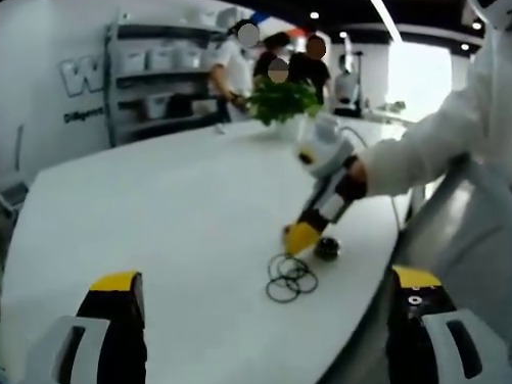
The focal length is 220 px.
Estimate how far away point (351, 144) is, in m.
0.290
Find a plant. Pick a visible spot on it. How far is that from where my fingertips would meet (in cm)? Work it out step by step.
Where the fingertips would meet: pixel (266, 274), depth ≈ 11.6 cm
Plant: pixel (275, 101), depth ≈ 91.4 cm
Ahead = object depth - fingertip depth = 91.4 - 11.6 = 79.8 cm
Right of the fingertips ≈ 6.2 cm
Down from the fingertips ≈ -36.9 cm
Total distance = √(ahead² + right² + down²) = √(79.8² + 6.2² + (-36.9)²) = 88.1 cm
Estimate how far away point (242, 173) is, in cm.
63.3
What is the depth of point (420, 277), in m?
0.078
